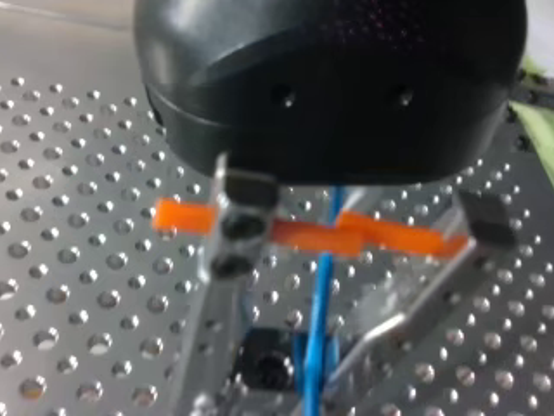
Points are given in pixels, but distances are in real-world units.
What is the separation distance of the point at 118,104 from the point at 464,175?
0.213 m

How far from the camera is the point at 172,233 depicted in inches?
9.89

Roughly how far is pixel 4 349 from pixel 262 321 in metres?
0.102

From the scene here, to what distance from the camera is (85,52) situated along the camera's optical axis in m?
0.319

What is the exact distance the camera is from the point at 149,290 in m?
0.227

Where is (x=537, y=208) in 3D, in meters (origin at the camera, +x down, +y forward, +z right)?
(0.001, 0.328, 0.161)

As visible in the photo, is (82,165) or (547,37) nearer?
(82,165)

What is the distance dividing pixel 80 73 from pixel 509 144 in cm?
28.2

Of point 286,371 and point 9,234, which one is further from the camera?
point 9,234

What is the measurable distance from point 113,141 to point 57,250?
0.241ft

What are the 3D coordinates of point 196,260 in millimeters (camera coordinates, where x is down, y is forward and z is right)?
(25, 243, -37)

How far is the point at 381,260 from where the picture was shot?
27.0 centimetres

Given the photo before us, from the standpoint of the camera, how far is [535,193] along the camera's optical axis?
33.8 centimetres

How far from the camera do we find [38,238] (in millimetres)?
230

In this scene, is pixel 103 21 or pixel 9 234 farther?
pixel 103 21

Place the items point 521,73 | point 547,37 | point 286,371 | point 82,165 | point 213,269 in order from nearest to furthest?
point 213,269, point 286,371, point 82,165, point 521,73, point 547,37

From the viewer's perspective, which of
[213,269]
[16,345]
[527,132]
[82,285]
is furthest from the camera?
[527,132]

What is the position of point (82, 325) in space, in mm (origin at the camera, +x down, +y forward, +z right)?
(47, 210, -78)

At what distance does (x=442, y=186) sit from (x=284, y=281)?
13.0 cm

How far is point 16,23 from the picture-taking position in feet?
1.054

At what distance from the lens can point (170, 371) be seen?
0.209 metres

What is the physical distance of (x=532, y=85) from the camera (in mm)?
429

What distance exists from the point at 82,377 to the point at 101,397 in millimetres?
11
